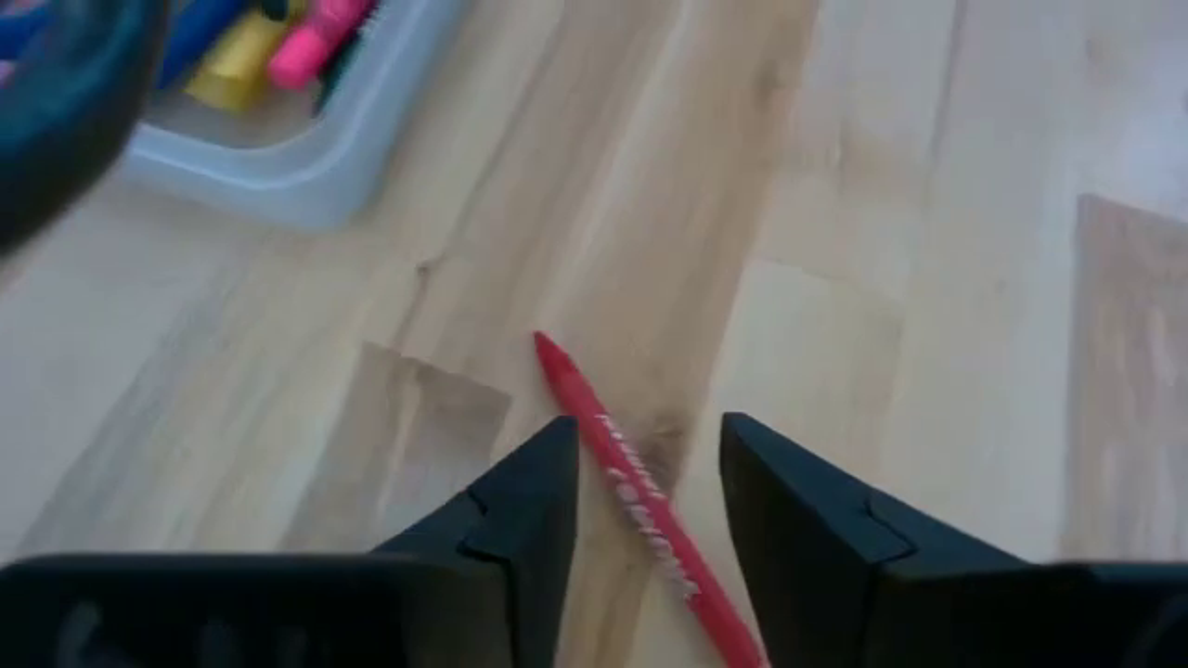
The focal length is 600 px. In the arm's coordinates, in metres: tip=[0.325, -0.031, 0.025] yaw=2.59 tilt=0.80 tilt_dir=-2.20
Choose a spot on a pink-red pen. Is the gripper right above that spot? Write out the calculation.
Pink-red pen: at (628, 470)
Where the gripper would land: (631, 483)
Error right in the picture ≈ -0.001 m
Error up in the picture ≈ 0.003 m
Picture right, in the arm's axes = (cos(yaw), sin(yaw)) = (cos(2.59), sin(2.59)) = (-0.852, 0.524)
Picture up, in the arm's axes = (-sin(yaw), cos(yaw)) = (-0.524, -0.852)
Move = error right × picture right + error up × picture up = -0.001 × (-0.852, 0.524) + 0.003 × (-0.524, -0.852) = (-0.001, -0.003) m
Target = tip + move = (0.325, -0.031) + (-0.001, -0.003) = (0.324, -0.034) m
Length of the move = √((-0.001)² + (-0.003)²) = 0.003 m
Lined up (within 0.02 m)? 0.003 < 0.02, so yes
